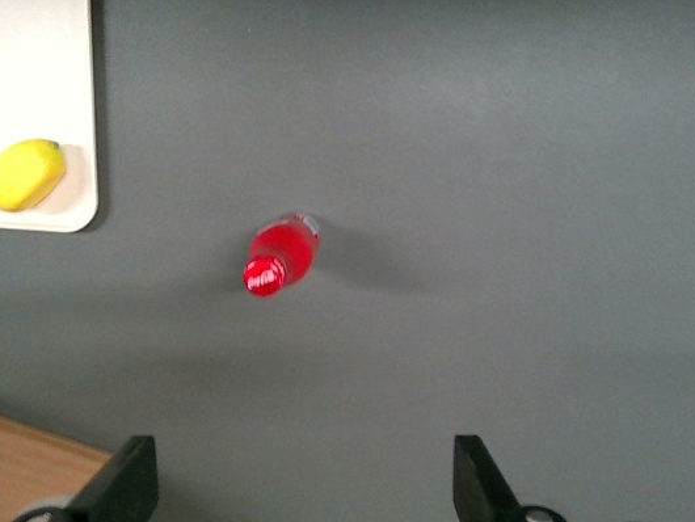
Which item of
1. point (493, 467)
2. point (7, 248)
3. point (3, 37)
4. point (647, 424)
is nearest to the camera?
point (493, 467)

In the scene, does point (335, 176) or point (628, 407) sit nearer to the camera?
point (335, 176)

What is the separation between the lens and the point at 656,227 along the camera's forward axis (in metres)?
0.512

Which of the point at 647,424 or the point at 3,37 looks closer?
the point at 3,37

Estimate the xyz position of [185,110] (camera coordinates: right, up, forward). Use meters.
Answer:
(-0.159, 0.147, 0.490)

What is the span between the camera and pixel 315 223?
0.504 meters

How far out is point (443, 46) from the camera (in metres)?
0.479

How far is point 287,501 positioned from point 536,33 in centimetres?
55.6

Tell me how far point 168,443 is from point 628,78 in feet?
1.991

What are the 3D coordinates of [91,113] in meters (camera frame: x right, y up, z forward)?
(-0.252, 0.145, 0.489)

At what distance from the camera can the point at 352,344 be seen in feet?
1.757

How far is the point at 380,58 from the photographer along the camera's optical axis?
48.1 cm

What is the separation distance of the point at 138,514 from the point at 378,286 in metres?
0.407

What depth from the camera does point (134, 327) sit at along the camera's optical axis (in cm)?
53.2

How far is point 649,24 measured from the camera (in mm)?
476

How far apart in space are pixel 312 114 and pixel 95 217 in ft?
0.807

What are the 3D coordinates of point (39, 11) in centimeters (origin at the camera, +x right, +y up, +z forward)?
(-29.3, 23.8, 47.2)

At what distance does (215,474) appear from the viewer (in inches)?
22.29

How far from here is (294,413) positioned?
55.1 centimetres

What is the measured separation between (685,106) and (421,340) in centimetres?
33.8

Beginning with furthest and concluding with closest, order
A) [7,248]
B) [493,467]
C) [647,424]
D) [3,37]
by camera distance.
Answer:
[647,424] → [7,248] → [3,37] → [493,467]

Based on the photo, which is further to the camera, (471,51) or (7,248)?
(7,248)

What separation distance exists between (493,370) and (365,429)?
15.4 cm
